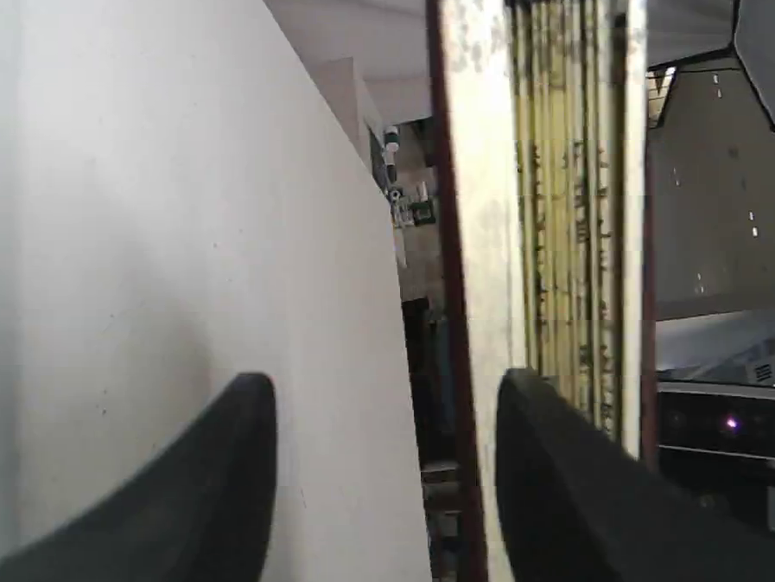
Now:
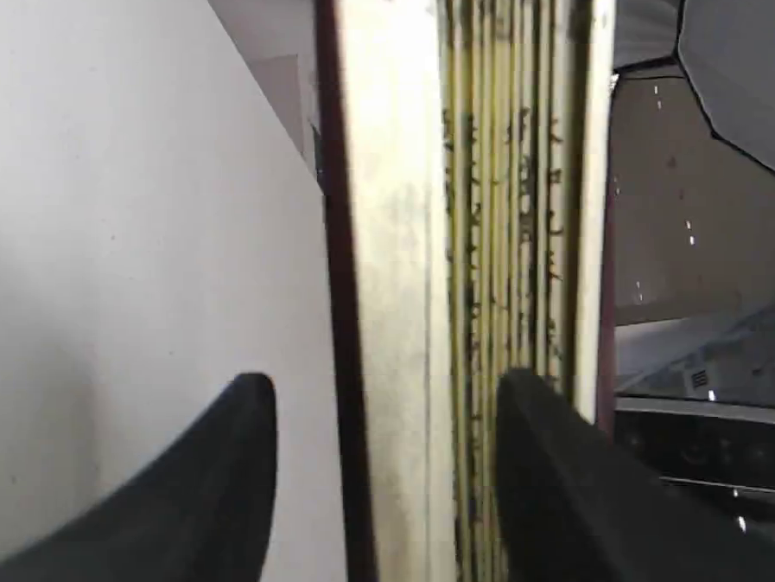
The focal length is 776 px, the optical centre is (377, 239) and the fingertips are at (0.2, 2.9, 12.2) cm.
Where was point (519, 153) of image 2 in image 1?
[574, 175]
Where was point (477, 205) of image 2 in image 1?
[542, 214]
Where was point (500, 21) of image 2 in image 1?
[555, 75]
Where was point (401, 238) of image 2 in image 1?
[490, 241]
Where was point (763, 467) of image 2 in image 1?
out of view
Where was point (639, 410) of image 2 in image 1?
[676, 391]
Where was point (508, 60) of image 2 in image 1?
[562, 106]
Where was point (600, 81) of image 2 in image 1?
[635, 119]
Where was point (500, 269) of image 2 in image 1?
[562, 263]
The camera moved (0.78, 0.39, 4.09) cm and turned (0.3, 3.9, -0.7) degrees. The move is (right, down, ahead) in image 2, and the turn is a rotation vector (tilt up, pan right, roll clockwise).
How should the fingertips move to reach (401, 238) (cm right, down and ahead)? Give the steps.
Match in image 1: (490, 241)
Lens distortion: small
Without the rotation = (490, 241) rotated by (-0.3, -3.9, 0.7) degrees = (436, 246)
Parallax in x = 436 − 401 = 35 px
Pixels from centre = 436 − 377 = 59 px
Depth = (focal length × move right − pixels from centre × move ahead) / parallax = (776 × 0.78 − 59 × 4.09) / 35 = (605.28 − 241.31) / 35 = 363.97 / 35 = 10.4 cm
Right of the camera = (x − centre x) × depth / focal length = (401 − 377) × 10.4 / 776 = 0.3 cm
Down from the camera = (y − centre y) × depth / focal length = (238 − 239) × 10.4 / 776 = 0.0 cm
From the fingertips = (right, down, depth) − fingertips = (0.3, 0.0, 10.4) − (0.2, 2.9, 12.2) = (0.1, -2.9, -1.8) cm
Would the fingertips close on that exact spot? no
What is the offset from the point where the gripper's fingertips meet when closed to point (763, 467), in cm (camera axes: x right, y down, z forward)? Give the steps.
Match in image 1: out of view, so can't triangulate
Estimated depth ≈ 28.2 cm
Right of the camera ≈ 13.9 cm
Down from the camera ≈ 8.2 cm
From the fingertips = (right, down, depth) − fingertips = (13.9, 8.2, 28.2) − (0.2, 2.9, 12.2) = (13.7, 5.3, 16.0) cm
Would the fingertips close on that exact spot? no
